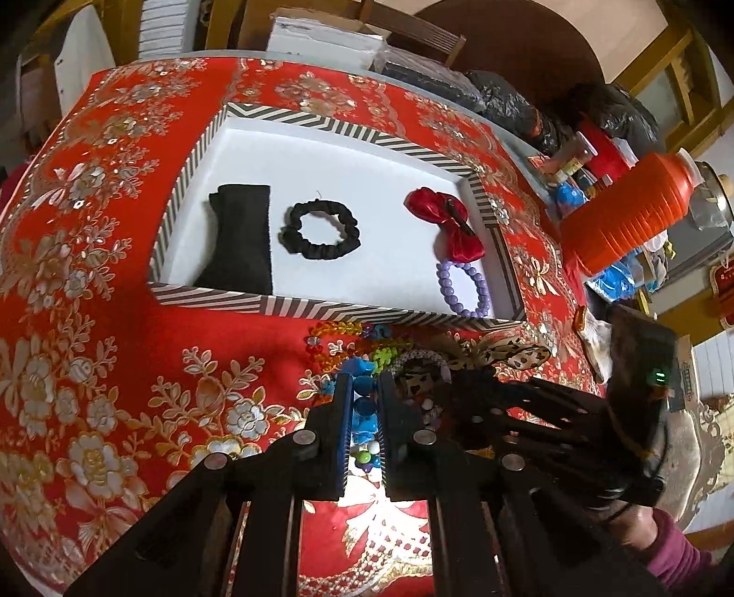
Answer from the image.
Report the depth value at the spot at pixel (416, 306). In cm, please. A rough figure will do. 26 cm
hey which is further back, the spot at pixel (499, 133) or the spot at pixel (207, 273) the spot at pixel (499, 133)
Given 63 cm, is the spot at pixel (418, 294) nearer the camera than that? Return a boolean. true
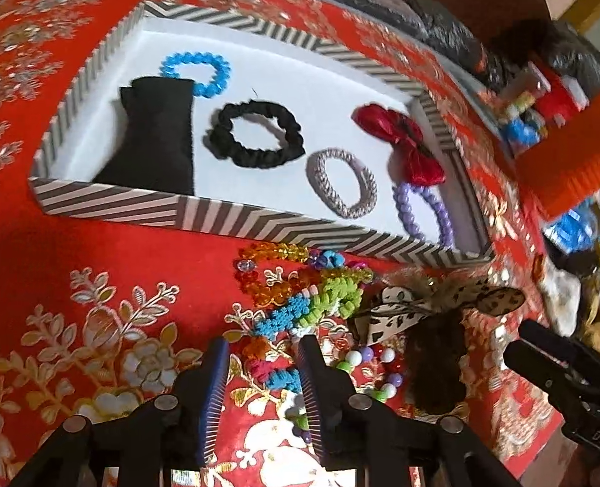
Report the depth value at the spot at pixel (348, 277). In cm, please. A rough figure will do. 18 cm
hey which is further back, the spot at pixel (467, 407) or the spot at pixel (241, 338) the spot at pixel (467, 407)
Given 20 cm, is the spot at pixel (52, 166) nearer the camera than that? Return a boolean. true
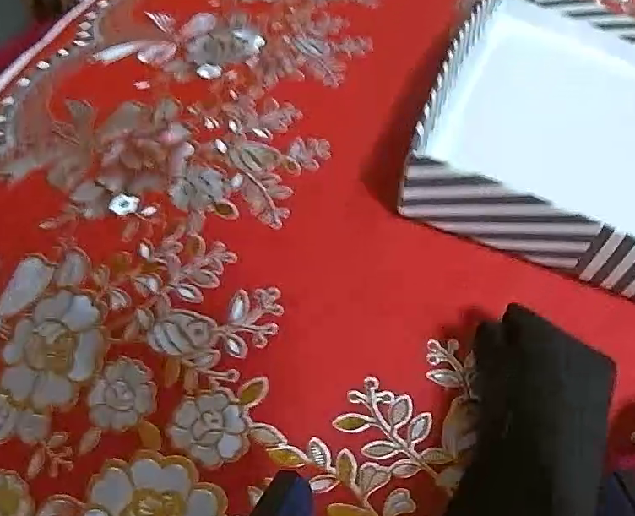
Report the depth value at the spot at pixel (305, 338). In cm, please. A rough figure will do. 19 cm
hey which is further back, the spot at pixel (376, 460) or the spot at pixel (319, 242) the spot at pixel (319, 242)
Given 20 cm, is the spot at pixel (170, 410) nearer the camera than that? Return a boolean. true
